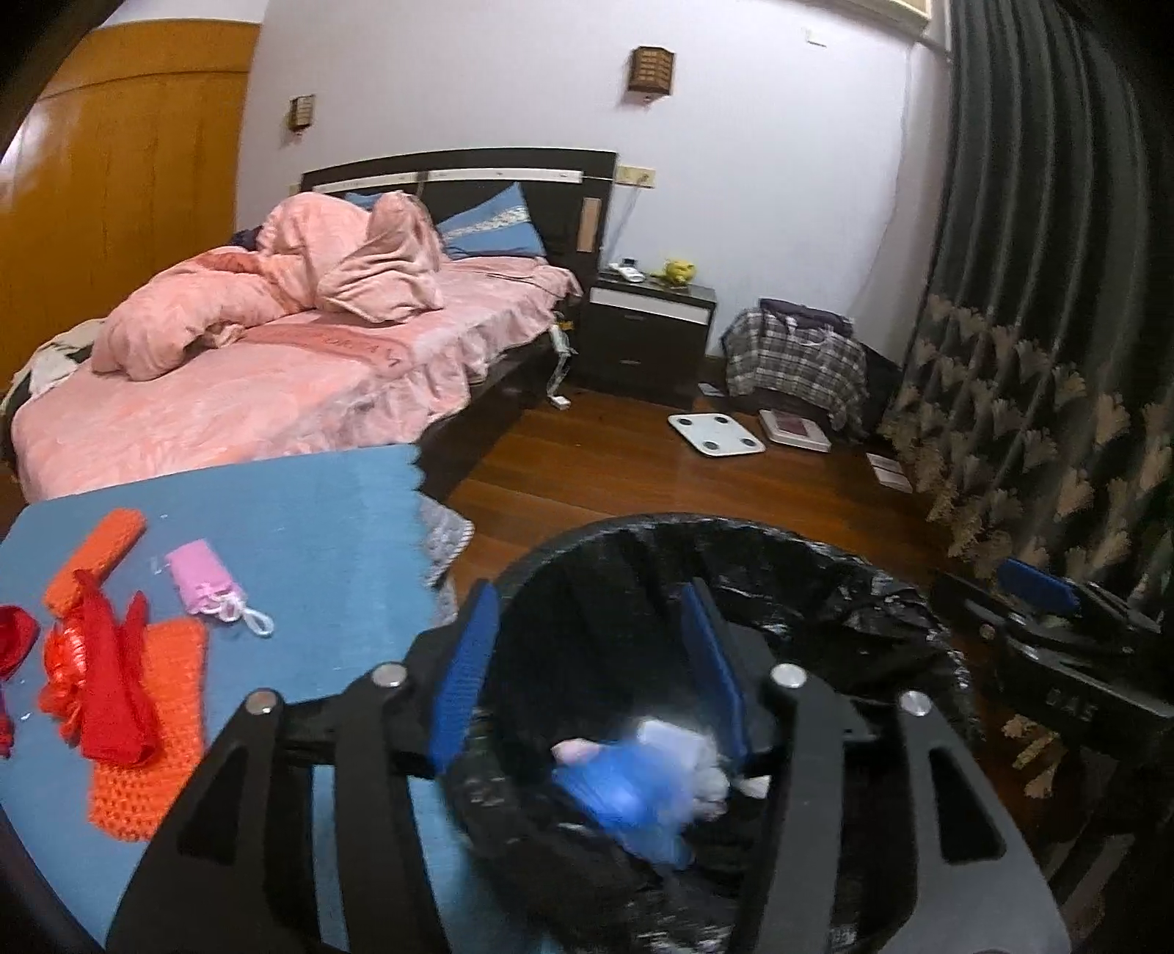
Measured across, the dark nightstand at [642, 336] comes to 51 centimeters.
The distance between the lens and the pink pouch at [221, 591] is 21 centimeters.
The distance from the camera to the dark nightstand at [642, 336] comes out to 169 centimeters.
